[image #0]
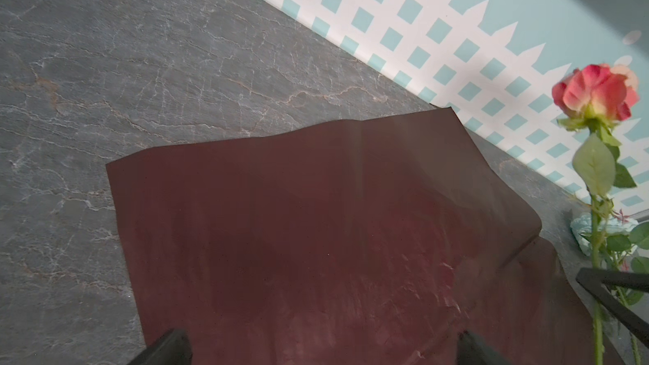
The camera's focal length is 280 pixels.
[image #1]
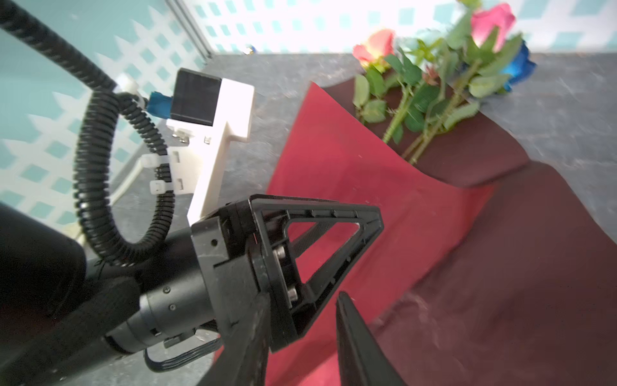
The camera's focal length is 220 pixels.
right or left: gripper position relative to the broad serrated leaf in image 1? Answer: left
